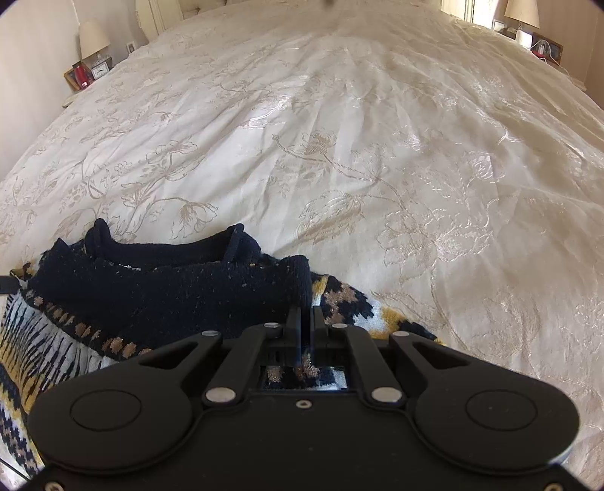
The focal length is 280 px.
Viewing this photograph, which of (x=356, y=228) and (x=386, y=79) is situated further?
(x=386, y=79)

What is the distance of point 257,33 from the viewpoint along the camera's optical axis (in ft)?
2.32

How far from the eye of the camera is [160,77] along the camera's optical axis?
0.55 m

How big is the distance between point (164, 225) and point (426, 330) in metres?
0.24

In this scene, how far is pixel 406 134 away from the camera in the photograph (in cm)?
29.3

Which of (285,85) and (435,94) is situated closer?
(435,94)

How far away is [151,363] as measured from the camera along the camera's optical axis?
0.07 meters

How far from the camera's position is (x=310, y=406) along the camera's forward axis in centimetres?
5.3

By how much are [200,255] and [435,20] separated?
119.0 cm

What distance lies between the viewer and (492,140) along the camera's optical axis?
0.27 meters

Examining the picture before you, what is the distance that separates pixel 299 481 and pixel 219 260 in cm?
18.0

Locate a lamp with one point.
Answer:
(92, 37)

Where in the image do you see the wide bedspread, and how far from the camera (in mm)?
(377, 151), 276 mm

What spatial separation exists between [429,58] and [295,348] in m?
0.66

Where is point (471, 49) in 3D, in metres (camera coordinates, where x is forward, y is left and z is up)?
(0.557, -0.487, 0.570)

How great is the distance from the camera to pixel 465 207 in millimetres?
212

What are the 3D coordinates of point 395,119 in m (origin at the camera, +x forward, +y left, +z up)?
(0.319, -0.115, 0.159)

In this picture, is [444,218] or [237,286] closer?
[237,286]

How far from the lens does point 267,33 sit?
0.70 meters
